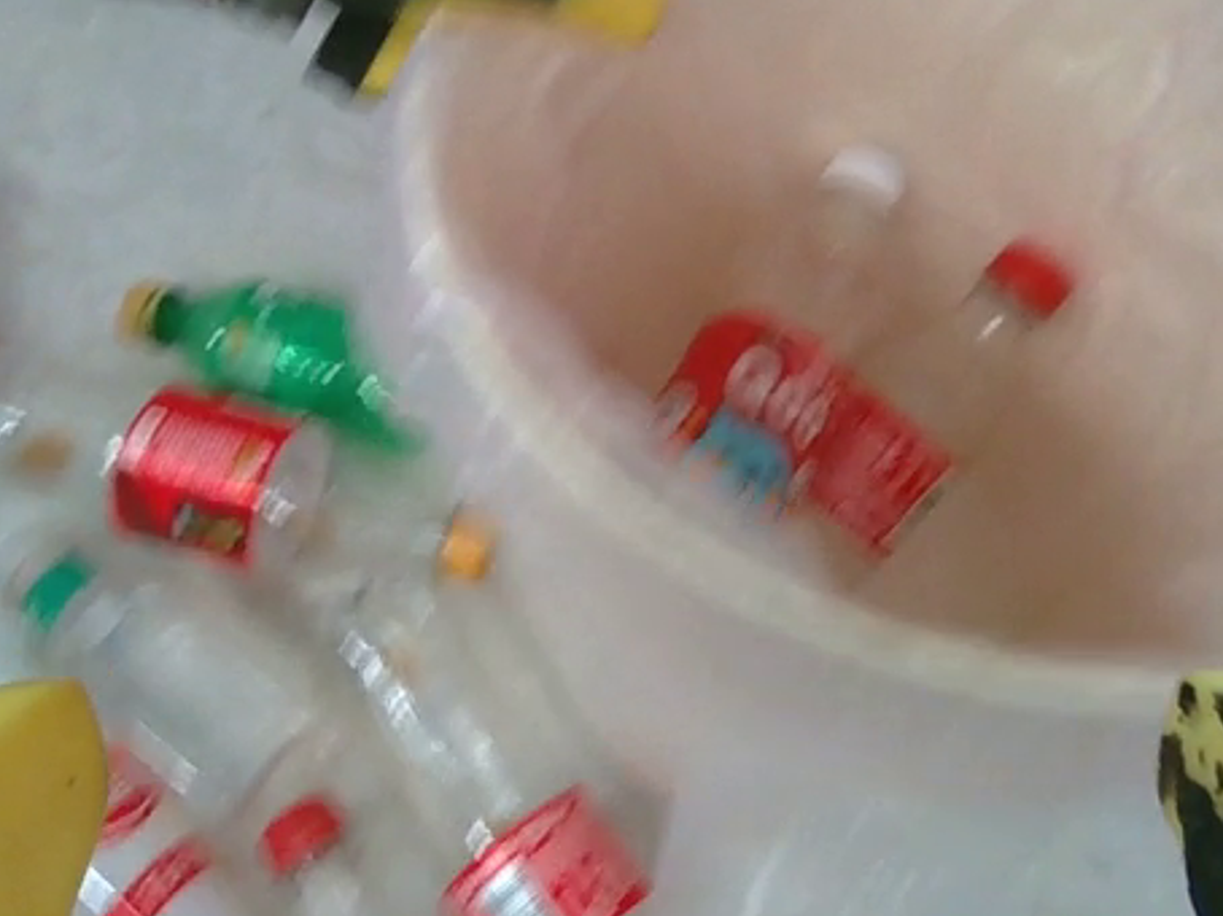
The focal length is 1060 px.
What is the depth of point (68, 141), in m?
0.61
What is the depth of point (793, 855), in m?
0.42
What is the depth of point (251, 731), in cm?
40.3
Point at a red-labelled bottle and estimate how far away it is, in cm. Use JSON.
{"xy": [801, 435], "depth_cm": 36.2}
